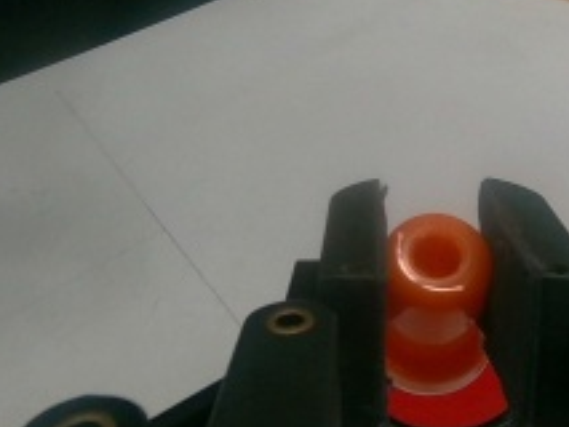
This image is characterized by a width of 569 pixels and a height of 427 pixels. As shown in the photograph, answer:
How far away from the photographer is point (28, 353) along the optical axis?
245 millimetres

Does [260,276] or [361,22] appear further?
[361,22]

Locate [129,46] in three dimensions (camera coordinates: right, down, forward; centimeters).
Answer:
(-11.4, -12.6, 45.8)

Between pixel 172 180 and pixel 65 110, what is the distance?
12.9cm

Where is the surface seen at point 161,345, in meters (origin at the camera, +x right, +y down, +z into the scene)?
(-0.045, 0.050, 0.230)

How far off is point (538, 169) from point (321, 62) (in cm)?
17.0

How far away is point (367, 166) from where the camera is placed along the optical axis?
0.28 m

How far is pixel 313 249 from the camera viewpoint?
0.25 m

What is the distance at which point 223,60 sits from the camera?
406 millimetres

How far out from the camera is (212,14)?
470mm

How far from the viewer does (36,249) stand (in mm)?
294

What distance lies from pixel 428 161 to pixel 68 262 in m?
0.17

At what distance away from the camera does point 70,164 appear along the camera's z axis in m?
0.35

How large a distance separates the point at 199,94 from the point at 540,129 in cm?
21.0

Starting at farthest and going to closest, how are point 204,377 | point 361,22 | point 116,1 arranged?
1. point 116,1
2. point 361,22
3. point 204,377

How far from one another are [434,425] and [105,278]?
0.529 feet

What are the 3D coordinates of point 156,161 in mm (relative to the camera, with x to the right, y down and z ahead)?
(-67, -28, 329)

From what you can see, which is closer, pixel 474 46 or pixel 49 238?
pixel 49 238

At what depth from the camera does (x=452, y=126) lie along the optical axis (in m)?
0.29

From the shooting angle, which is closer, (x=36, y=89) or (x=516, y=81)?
(x=516, y=81)

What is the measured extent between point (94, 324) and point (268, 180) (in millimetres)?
101

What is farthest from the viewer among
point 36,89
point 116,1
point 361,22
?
point 116,1

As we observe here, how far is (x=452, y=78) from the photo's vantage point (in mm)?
321
